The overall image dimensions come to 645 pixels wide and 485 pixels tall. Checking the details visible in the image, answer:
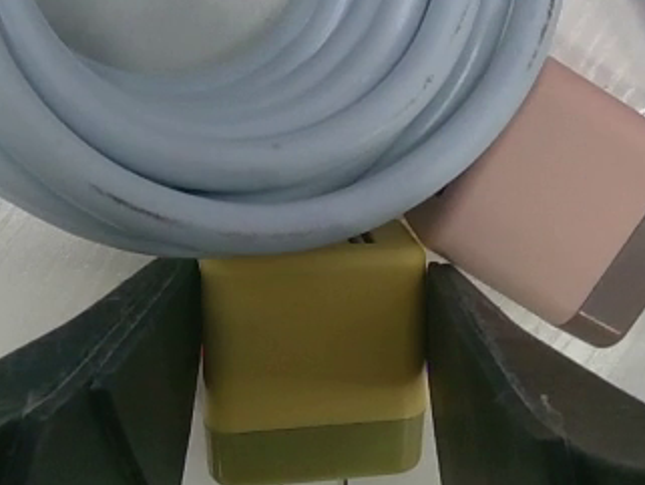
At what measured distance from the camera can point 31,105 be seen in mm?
92

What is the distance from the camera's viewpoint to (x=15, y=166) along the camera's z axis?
0.320ft

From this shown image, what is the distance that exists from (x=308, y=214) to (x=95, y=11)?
58 mm

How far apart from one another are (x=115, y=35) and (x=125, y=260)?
43mm

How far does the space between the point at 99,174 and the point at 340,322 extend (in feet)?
0.181

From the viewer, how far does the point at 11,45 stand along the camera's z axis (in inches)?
3.60

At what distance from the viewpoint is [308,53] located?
0.393 ft

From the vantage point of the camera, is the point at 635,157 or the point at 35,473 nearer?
the point at 35,473

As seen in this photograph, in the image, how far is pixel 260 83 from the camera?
0.120 metres

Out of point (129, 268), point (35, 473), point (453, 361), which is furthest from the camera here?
point (129, 268)

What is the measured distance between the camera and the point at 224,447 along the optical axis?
0.144 metres

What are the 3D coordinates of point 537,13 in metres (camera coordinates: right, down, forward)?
(0.032, -0.034, 0.113)

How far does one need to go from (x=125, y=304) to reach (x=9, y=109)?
35 mm

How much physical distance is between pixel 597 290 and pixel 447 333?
0.125ft

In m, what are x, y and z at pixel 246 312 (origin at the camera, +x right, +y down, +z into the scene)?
(-0.013, 0.012, 0.135)

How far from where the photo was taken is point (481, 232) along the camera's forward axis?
5.30 inches

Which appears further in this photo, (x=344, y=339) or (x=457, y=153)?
(x=344, y=339)

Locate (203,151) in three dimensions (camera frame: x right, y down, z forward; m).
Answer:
(-0.016, -0.012, 0.103)

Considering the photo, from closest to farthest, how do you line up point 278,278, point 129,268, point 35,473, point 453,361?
point 35,473 < point 453,361 < point 278,278 < point 129,268

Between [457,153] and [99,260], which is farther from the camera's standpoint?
[99,260]

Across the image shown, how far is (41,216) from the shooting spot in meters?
0.107

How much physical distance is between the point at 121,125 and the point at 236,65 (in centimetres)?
3.6

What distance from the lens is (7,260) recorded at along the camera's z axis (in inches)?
5.96
